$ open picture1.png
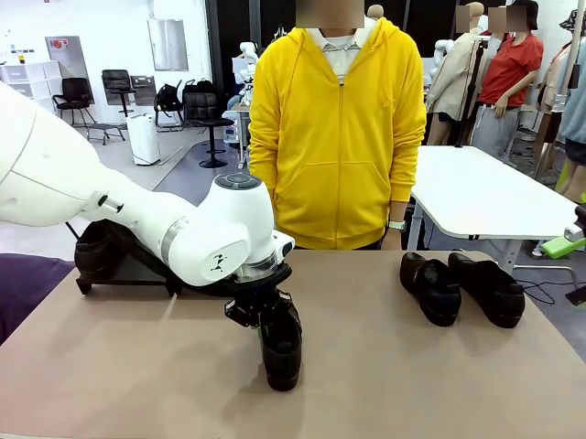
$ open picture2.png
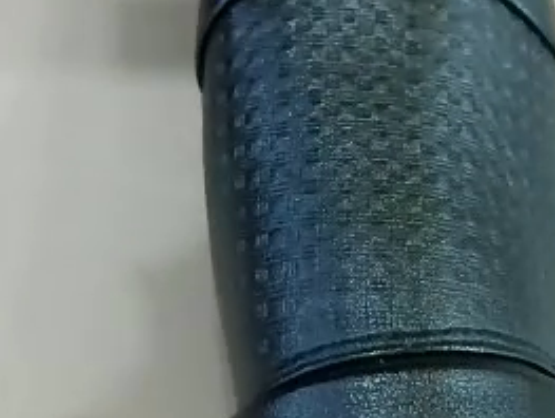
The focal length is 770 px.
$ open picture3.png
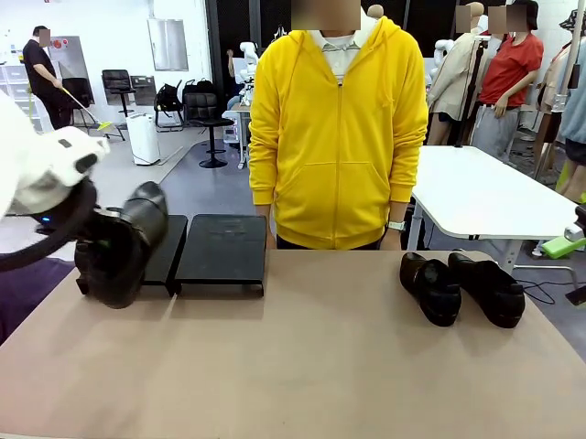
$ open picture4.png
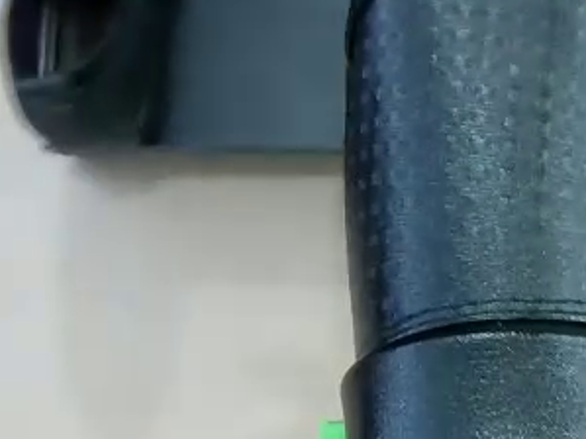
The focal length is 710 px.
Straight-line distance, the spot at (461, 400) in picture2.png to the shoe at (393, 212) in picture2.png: 1.3 inches.
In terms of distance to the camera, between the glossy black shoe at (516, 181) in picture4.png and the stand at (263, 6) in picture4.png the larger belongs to the stand.
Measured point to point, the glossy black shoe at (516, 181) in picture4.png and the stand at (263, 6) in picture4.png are 11.8 inches apart.
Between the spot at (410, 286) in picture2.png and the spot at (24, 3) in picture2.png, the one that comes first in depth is the spot at (410, 286) in picture2.png.
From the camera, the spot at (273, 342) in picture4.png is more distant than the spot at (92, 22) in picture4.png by 2.9 inches.
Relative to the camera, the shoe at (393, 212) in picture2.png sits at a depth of 4.8 inches.
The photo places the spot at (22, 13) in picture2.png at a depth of 7.0 inches.
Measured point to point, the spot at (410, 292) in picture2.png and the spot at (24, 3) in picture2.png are 4.8 inches apart.
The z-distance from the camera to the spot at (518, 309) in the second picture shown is 4.6 inches.
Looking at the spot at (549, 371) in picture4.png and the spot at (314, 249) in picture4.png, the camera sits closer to the spot at (549, 371) in picture4.png.
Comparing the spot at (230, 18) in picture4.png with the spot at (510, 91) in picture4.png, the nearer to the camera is the spot at (510, 91) in picture4.png.
